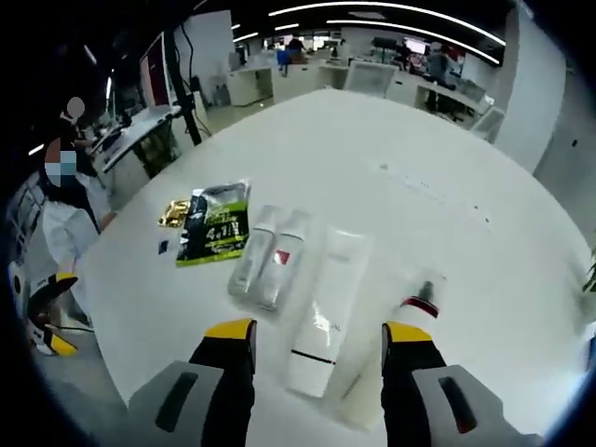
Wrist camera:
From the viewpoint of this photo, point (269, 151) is 39.5cm away.
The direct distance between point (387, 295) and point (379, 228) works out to 9.5cm.
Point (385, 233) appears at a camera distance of 25.3cm.
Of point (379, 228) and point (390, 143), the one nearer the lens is point (379, 228).
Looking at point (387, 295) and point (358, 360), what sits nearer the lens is point (358, 360).
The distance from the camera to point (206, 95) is 287.1cm.
